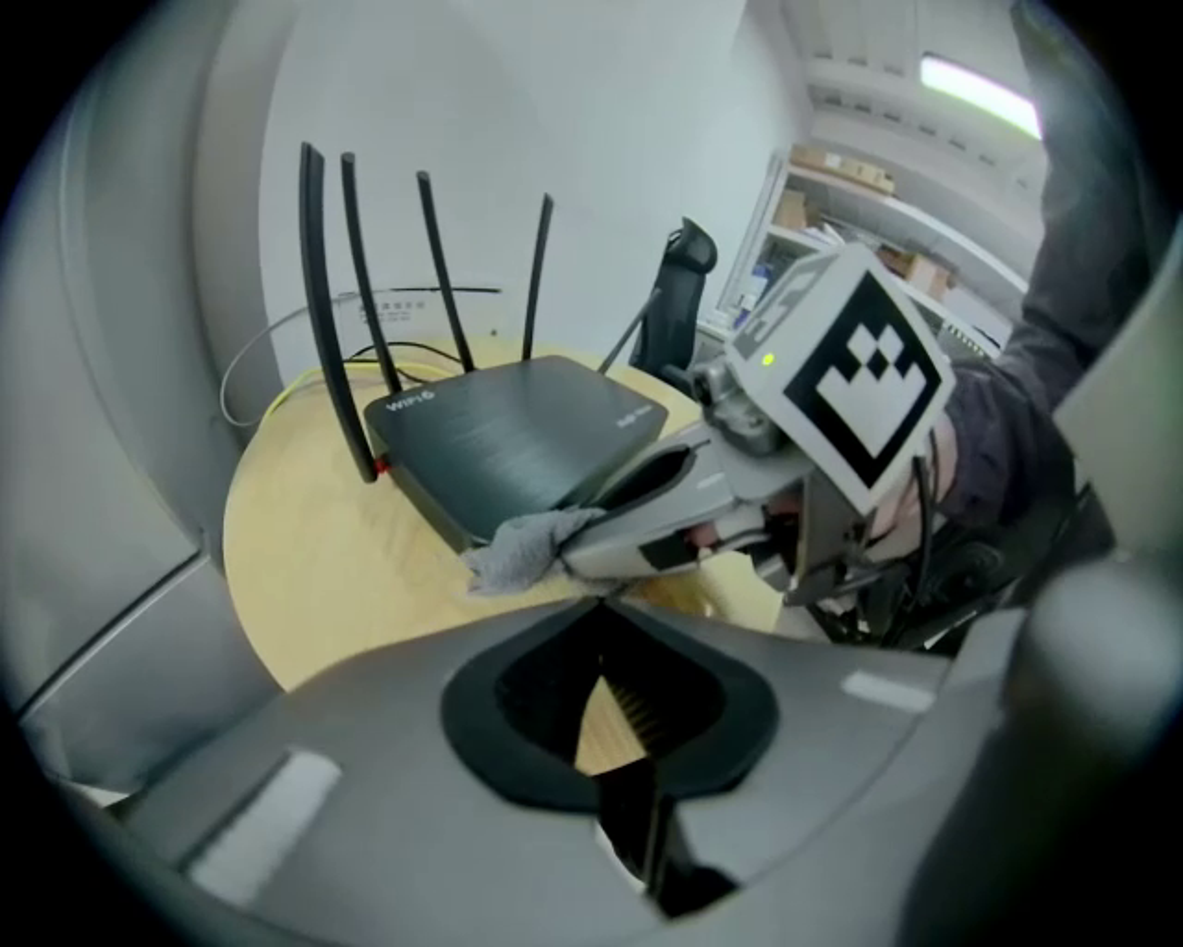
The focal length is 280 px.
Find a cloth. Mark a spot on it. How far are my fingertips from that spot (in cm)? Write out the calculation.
Where the fingertips would meet: at (615, 598), depth ≈ 11.0 cm
Cloth: at (516, 548), depth ≈ 13.3 cm
Ahead = object depth - fingertip depth = 13.3 - 11.0 = 2.3 cm
Right of the fingertips ≈ -4.7 cm
Down from the fingertips ≈ -1.5 cm
Straight-line distance = sqrt(ahead^2 + right^2 + down^2) = sqrt(2.3^2 + (-4.7)^2 + (-1.5)^2) = 5.4 cm
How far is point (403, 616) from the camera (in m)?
0.121
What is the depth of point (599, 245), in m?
0.524
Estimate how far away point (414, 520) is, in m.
0.166
